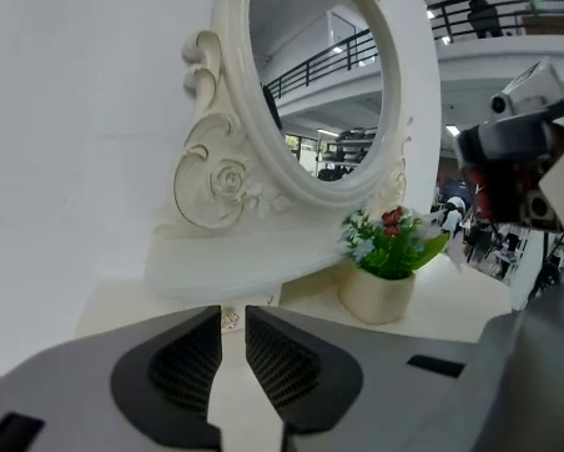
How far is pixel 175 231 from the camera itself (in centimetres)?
26.6

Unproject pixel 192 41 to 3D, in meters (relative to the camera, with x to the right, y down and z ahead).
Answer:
(-0.112, -0.265, 0.178)

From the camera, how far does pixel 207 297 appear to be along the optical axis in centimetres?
19.7

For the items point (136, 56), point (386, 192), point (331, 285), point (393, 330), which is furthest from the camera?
point (386, 192)

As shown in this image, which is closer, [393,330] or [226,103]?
[226,103]

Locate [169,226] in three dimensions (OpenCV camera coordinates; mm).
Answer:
(-175, 3, 259)

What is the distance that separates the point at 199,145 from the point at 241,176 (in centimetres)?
8.2

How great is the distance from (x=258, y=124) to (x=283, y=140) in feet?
0.174

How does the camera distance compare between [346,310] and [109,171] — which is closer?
[109,171]

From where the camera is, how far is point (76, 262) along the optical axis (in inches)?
8.39

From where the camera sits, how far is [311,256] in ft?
0.987

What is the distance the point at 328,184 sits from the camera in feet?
1.278

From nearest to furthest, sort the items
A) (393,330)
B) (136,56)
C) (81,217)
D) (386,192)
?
1. (136,56)
2. (81,217)
3. (393,330)
4. (386,192)

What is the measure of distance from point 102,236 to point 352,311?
1.448 ft

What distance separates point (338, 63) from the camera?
2.451 metres

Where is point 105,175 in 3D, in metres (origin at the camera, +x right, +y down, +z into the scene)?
(-0.269, -0.077, 0.205)

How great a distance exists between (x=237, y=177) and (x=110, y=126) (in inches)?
8.64

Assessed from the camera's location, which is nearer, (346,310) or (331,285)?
(346,310)

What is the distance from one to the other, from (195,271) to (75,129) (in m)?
0.291

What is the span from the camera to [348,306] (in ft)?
1.022

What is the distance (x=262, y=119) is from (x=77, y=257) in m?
0.407

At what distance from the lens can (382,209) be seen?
1.778 feet

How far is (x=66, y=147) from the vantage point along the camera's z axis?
6.12 inches
